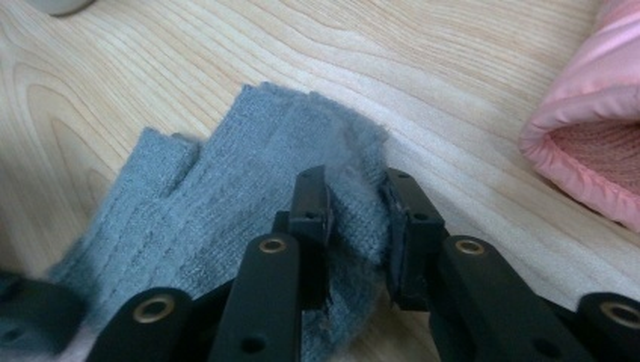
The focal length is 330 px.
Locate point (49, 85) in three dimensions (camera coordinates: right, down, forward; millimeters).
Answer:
(-156, -56, 188)

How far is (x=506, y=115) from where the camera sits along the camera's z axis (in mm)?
118

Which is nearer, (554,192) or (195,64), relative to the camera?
(554,192)

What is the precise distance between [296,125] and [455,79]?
0.067 m

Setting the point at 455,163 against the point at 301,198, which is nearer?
the point at 301,198

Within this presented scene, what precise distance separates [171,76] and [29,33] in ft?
0.429

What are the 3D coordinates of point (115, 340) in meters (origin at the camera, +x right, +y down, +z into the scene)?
(-0.032, 0.025, 0.051)

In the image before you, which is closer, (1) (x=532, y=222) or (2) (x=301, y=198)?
(2) (x=301, y=198)

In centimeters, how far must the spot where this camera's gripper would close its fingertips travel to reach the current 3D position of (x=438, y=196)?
3.3

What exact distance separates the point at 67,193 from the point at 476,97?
0.185 meters

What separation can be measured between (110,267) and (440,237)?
0.110 m

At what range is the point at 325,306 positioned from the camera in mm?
81

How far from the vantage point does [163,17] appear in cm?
18.7

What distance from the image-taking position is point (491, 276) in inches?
2.37

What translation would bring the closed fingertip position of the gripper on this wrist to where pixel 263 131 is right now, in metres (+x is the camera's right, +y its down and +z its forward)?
(-0.029, -0.026, 0.005)

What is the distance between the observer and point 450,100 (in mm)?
126

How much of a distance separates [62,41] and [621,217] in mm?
285

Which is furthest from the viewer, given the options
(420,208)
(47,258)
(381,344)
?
(47,258)

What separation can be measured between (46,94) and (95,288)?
0.455 feet

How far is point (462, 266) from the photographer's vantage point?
0.207 feet

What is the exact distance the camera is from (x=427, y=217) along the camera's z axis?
2.92 inches

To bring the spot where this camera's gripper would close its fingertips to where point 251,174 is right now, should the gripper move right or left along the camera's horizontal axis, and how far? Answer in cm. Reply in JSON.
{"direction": "left", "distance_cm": 3.1}

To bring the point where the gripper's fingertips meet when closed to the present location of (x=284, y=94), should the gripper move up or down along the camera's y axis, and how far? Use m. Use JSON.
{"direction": "up", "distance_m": 0.044}

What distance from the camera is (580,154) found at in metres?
0.089

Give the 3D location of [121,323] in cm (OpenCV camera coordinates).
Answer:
(-3.3, 2.3, 5.4)

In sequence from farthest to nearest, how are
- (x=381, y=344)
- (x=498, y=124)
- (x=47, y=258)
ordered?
(x=47, y=258) > (x=498, y=124) > (x=381, y=344)

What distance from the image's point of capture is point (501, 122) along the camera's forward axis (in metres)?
0.118
